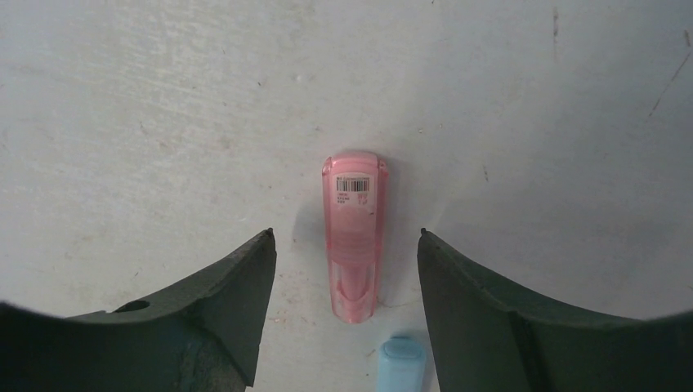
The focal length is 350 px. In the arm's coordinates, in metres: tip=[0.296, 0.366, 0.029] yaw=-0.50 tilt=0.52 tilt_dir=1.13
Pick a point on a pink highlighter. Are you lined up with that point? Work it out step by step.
Pink highlighter: at (355, 171)
Where the gripper would land: (345, 235)
Error right in the image ≈ 0.004 m
Error up in the image ≈ 0.027 m
Image right, in the arm's axes = (cos(yaw), sin(yaw)) = (cos(-0.50), sin(-0.50)) = (0.878, -0.479)
Image up, in the arm's axes = (-sin(yaw), cos(yaw)) = (0.479, 0.878)
Move = error right × image right + error up × image up = 0.004 × (0.878, -0.479) + 0.027 × (0.479, 0.878) = (0.016, 0.022) m
Goal = tip + move = (0.296, 0.366) + (0.016, 0.022) = (0.312, 0.388) m
Distance to move = √(0.016² + 0.022²) = 0.027 m
Lined up (within 0.02 m)? 0.027 ≥ 0.02, so no
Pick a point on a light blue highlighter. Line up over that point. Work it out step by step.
Light blue highlighter: at (403, 353)
Where the gripper would land: (345, 235)
Error right in the image ≈ 0.028 m
Error up in the image ≈ -0.066 m
Image right, in the arm's axes = (cos(yaw), sin(yaw)) = (cos(-0.50), sin(-0.50)) = (0.878, -0.479)
Image up, in the arm's axes = (-sin(yaw), cos(yaw)) = (0.479, 0.878)
Move = error right × image right + error up × image up = 0.028 × (0.878, -0.479) + (-0.066) × (0.479, 0.878) = (-0.007, -0.071) m
Goal = tip + move = (0.296, 0.366) + (-0.007, -0.071) = (0.289, 0.295) m
Distance to move = √((-0.007)² + (-0.071)²) = 0.071 m
Lined up to begin with (within 0.02 m)? 0.071 ≥ 0.02, so no
